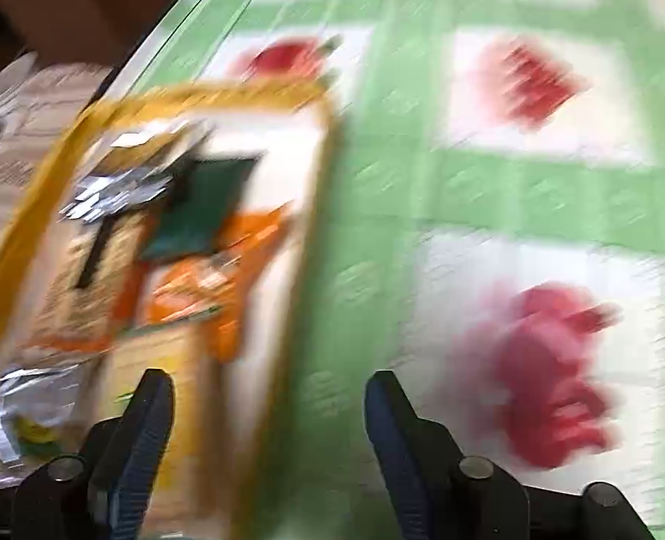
camera range to the spot at (461, 430): 189 mm.
nearest to cam (the spot at (470, 420)|the spot at (441, 444)): The spot at (441, 444).
camera-to-spot at (149, 268) distance: 248 mm.
